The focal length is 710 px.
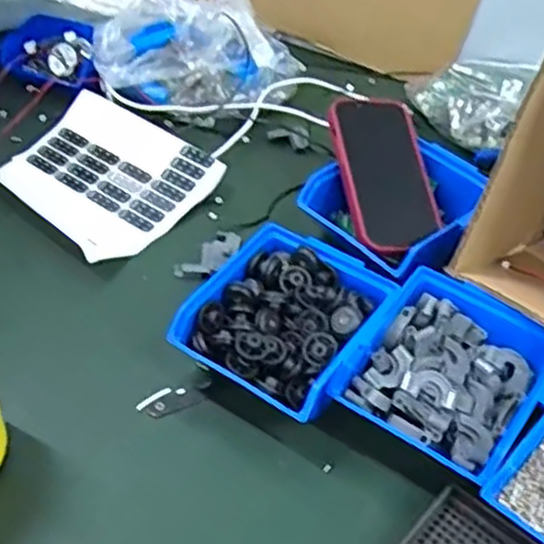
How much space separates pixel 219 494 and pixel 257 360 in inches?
3.79

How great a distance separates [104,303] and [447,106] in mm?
428

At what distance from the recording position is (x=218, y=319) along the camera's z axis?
0.521 metres

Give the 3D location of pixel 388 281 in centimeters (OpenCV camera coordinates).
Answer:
(8.5, 0.8, 53.9)

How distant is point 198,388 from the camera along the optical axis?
0.533 metres

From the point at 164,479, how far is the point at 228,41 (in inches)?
18.94

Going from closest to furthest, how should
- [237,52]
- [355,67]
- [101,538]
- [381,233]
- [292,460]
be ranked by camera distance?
[101,538], [292,460], [381,233], [237,52], [355,67]

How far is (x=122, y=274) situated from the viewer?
0.613 meters

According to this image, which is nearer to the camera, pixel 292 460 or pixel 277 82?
pixel 292 460

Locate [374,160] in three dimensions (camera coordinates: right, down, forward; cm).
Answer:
(9.4, -10.3, 68.4)

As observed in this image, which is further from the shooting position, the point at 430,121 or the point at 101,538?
the point at 430,121

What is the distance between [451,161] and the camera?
682 mm

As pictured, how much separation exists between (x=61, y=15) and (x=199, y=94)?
0.736 feet

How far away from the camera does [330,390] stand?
0.485 m

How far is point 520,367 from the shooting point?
0.523 m

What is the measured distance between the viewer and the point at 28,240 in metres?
0.627

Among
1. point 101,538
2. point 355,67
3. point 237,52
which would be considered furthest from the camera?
point 355,67

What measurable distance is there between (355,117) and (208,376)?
280 mm

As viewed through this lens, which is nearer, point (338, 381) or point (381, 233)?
point (338, 381)

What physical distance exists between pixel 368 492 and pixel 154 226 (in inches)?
12.52

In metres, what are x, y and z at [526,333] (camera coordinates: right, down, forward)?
(0.180, 0.045, 0.524)

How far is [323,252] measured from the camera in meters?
0.550

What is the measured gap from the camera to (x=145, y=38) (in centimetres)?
78.4
